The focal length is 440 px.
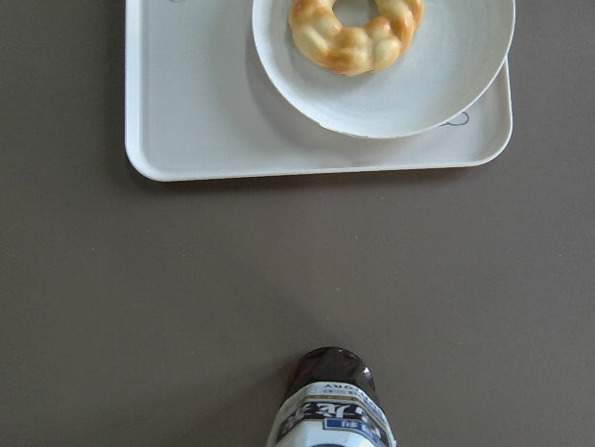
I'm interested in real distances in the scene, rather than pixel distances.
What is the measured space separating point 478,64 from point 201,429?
357 mm

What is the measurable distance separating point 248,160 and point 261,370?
0.17 m

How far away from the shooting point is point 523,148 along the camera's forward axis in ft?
1.15

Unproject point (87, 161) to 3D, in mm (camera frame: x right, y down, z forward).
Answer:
(-177, -52, 377)

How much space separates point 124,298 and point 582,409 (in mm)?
365

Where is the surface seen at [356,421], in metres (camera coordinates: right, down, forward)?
(0.025, 0.085, 0.191)

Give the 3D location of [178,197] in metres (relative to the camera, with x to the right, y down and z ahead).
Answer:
(-0.098, -0.021, 0.368)

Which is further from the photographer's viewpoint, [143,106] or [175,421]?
[143,106]

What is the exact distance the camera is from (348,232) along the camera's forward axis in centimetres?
35.5

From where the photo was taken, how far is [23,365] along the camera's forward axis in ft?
1.20

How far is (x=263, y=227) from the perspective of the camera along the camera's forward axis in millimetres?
360

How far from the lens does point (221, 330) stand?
35.6 centimetres

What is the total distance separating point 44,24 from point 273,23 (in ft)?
0.68

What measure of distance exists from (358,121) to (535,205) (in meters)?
0.15

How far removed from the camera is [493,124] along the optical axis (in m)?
0.35

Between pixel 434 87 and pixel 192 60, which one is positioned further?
pixel 192 60

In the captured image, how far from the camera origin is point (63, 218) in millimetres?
374

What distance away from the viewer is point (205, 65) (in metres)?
0.38

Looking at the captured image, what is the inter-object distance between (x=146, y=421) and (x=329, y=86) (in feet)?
1.00

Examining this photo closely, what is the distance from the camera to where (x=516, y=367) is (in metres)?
0.34

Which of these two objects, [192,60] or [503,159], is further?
[192,60]
